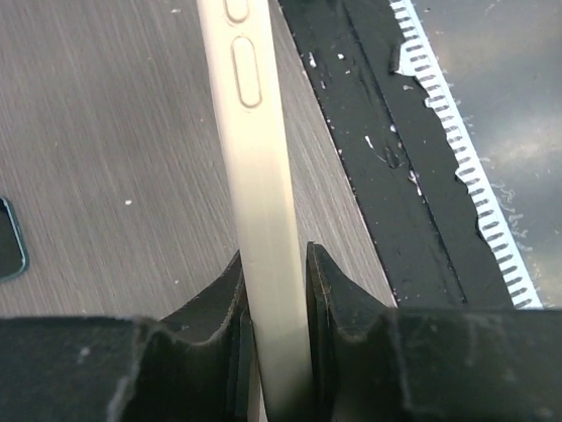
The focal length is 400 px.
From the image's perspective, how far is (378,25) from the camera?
37.9 centimetres

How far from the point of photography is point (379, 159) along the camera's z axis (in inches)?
14.37

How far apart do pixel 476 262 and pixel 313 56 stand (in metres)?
0.25

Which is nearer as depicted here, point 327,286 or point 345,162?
point 327,286

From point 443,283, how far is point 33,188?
367 mm

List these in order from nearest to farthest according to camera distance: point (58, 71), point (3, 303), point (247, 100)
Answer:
point (247, 100) → point (3, 303) → point (58, 71)

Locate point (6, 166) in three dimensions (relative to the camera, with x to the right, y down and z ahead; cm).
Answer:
(-23.4, -3.8, 34.2)

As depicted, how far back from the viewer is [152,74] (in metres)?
0.36

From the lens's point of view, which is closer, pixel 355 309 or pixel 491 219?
pixel 355 309

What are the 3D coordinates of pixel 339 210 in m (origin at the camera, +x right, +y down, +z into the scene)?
(0.053, -0.001, 0.356)

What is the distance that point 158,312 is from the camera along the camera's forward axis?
0.34 meters

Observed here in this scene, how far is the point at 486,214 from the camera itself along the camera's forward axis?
363mm

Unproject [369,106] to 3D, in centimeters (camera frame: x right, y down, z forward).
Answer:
(8.4, -9.9, 37.1)

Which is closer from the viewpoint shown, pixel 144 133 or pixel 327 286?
pixel 327 286

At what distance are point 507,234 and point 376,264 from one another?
0.13 metres

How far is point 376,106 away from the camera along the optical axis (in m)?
0.37

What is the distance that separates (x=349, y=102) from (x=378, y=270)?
6.21 inches

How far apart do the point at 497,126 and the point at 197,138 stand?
0.29m

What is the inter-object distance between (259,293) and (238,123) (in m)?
0.03

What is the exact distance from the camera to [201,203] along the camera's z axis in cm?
34.9

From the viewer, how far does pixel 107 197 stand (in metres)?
0.34

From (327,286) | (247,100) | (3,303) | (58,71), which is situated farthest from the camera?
(58,71)

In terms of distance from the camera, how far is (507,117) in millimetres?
376
